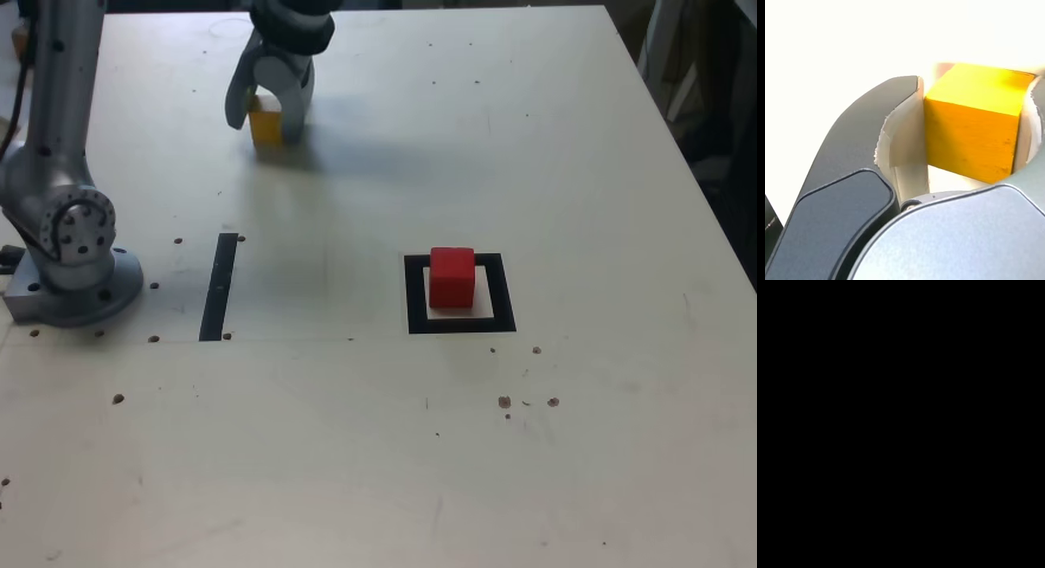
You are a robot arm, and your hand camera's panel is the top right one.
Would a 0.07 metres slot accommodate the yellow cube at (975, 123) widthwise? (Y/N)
Y
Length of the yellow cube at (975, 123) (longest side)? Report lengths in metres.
It comes to about 0.050 metres.
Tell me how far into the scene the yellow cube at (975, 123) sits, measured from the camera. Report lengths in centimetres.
Depth: 10.4 centimetres.
